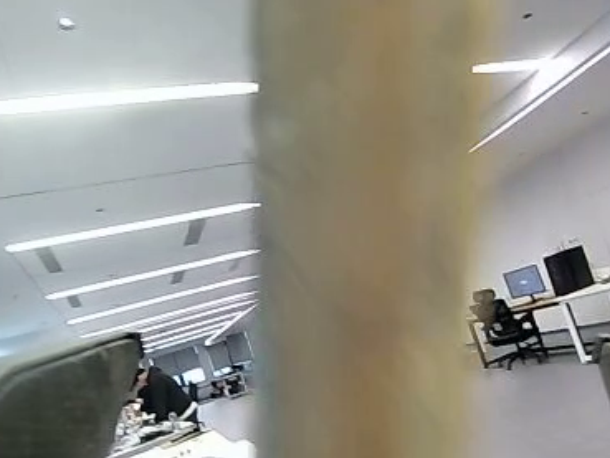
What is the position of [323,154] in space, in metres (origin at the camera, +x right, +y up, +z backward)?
(0.003, 0.010, -0.072)

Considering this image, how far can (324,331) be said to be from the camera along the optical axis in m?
0.07

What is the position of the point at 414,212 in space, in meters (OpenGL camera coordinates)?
(0.015, 0.002, -0.069)

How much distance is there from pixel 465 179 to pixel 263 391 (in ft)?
0.15

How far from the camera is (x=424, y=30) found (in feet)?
0.24

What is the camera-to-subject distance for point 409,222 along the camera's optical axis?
2.70 inches

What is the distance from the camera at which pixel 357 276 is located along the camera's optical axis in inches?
2.62

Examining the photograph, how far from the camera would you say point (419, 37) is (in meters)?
0.07

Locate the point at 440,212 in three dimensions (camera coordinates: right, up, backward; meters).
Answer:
(0.019, 0.002, -0.071)

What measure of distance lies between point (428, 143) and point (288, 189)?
0.02 metres

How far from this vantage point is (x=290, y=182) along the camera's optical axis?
0.241 ft

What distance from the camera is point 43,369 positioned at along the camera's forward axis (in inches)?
3.08

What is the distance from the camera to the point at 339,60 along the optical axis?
0.236 feet

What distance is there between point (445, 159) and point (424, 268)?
17 millimetres

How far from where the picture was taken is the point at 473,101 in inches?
3.07

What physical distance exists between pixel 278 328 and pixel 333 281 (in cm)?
1.1

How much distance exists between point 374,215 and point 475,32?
33 mm
